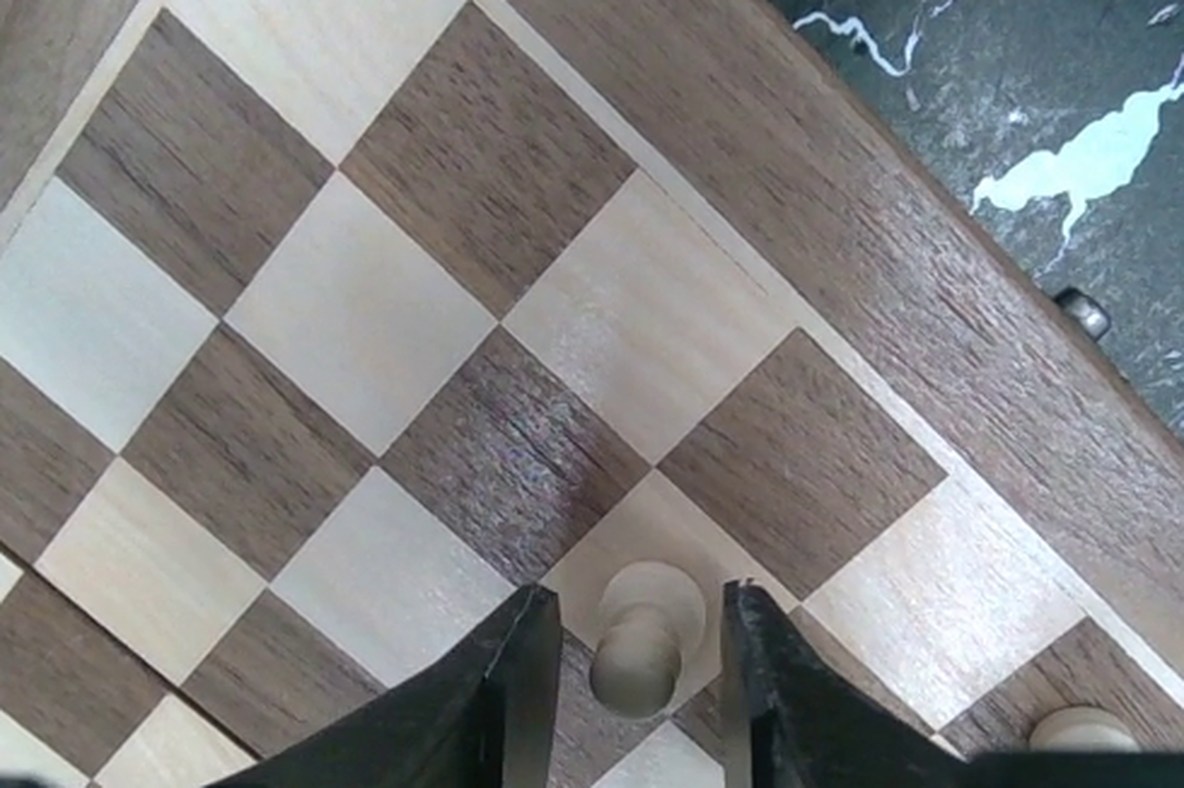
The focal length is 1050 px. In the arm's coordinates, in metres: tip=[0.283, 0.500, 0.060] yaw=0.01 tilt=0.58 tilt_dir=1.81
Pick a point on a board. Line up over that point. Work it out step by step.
Board: at (397, 279)
Spot straight below the gripper: (632, 606)
Gap right in the image: about -0.036 m
Gap up in the image: about 0.044 m
Image right, in the arm's axes = (cos(yaw), sin(yaw)) = (cos(0.01), sin(0.01)) = (1.000, 0.010)
Image up, in the arm's axes = (-sin(yaw), cos(yaw)) = (-0.010, 1.000)
Move = gap right * image right + gap up * image up = -0.036 * (1.000, 0.010) + 0.044 * (-0.010, 1.000) = (-0.036, 0.044) m
New position = tip + move = (0.283, 0.500) + (-0.036, 0.044) = (0.247, 0.544) m
Length of the move = sqrt((-0.036)^2 + 0.044^2) = 0.057 m
Lined up to begin with (within 0.02 m)? 0.057 >= 0.02, so no
